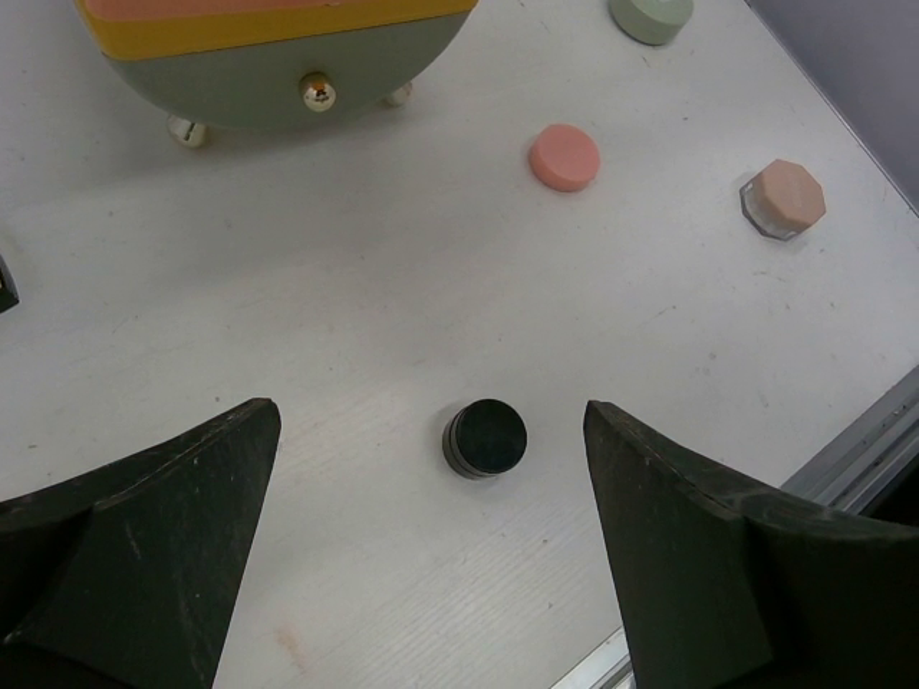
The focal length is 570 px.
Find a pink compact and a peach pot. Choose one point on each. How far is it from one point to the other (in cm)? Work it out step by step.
Pink compact: pixel (563, 157), depth ~ 44.4 cm
Peach pot: pixel (783, 198), depth ~ 47.9 cm
Gap in the image plane ~ 19.7 cm
Depth gap = 47.9 - 44.4 = 3.5 cm
Total distance = sqrt(gap in the image plane**2 + depth gap**2) = sqrt(19.7**2 + 3.5**2) = 20.0 cm
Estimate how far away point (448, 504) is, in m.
0.347
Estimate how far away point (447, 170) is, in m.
0.429
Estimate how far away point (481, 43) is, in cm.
48.2
